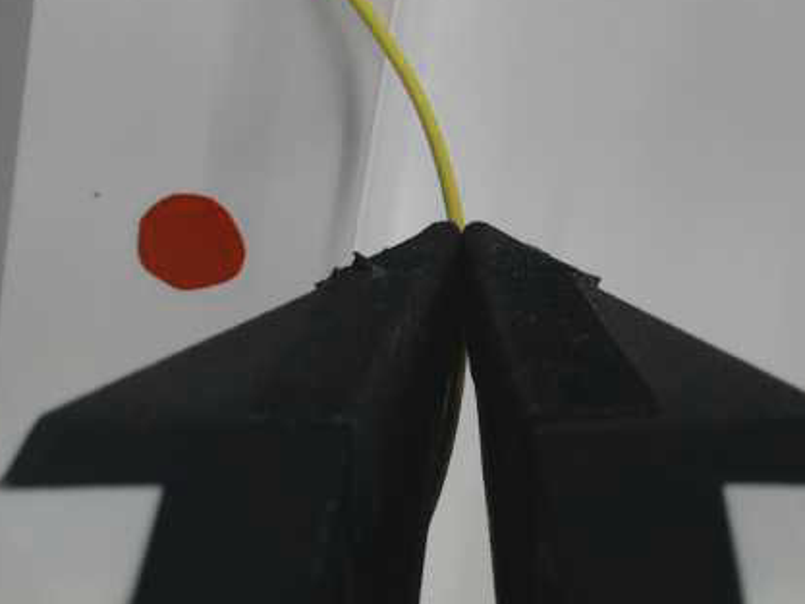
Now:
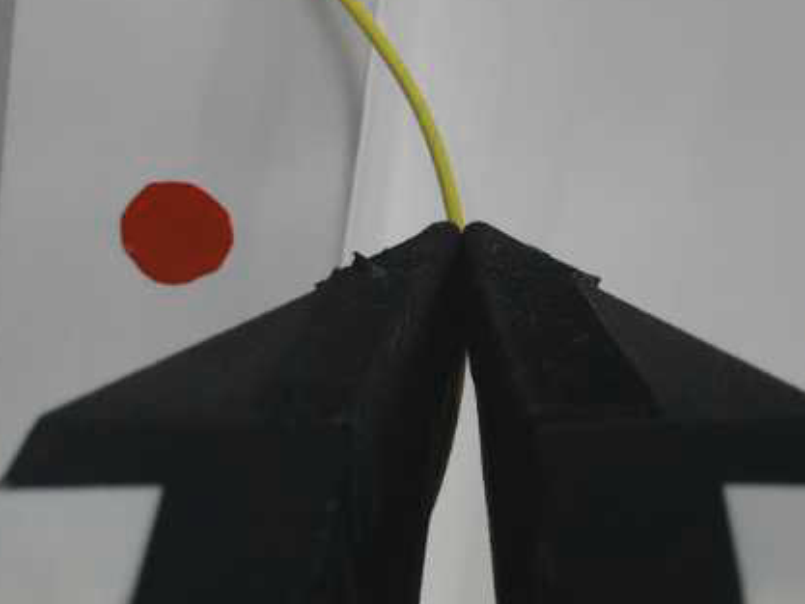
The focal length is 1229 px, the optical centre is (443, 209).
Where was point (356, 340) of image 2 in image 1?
on the gripper
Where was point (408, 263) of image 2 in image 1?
on the gripper
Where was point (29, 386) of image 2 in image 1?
[80, 12]
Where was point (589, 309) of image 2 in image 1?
on the gripper
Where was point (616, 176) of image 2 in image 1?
out of view
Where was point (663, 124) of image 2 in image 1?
out of view
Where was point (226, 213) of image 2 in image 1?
out of view
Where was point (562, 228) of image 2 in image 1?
out of view
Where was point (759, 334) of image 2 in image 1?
out of view
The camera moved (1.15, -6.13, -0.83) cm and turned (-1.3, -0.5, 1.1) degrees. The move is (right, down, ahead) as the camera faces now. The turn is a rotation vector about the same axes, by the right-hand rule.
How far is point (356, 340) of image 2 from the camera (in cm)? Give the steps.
Same point in image 1: it moves with the camera, so can't triangulate
Depth by eye ≈ 9.7 cm
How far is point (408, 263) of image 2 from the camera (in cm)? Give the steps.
Same point in image 1: it moves with the camera, so can't triangulate
Depth by eye ≈ 13.2 cm
